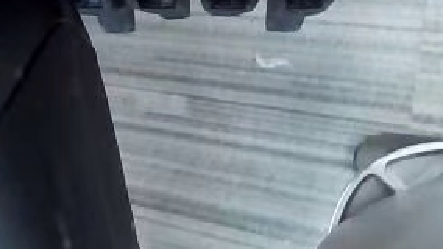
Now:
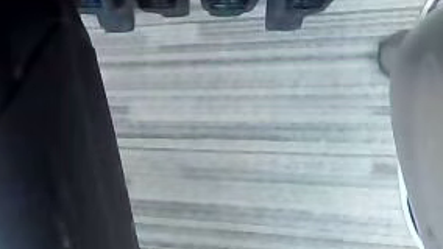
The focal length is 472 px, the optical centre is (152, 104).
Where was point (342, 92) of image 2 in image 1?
[319, 194]
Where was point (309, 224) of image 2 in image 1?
out of view
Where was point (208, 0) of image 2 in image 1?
on the gripper
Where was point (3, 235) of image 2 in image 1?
on the gripper
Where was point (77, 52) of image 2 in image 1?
on the gripper
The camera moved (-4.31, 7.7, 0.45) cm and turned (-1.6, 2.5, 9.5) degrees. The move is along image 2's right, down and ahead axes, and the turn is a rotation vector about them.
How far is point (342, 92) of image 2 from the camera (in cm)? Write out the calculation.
In image 1: (319, 194)
Lens distortion: small
With the camera's turn undone = (319, 194) rotated by (1.6, -2.5, -9.5) degrees = (307, 153)
Disparity in y = 153 - 92 = 61 px
Pixels from centre = 153 - 104 = 49 px
Depth = (focal length * move down - pixels from centre * move ahead) / disparity = (472 * 7.7 - 49 * 0.45) / 61 = (3634.4 - 22.05) / 61 = 3612.35 / 61 = 59.2 cm
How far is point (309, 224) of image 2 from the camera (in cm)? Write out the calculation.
In image 1: out of view, so can't triangulate
Depth by eye ~ 60.4 cm
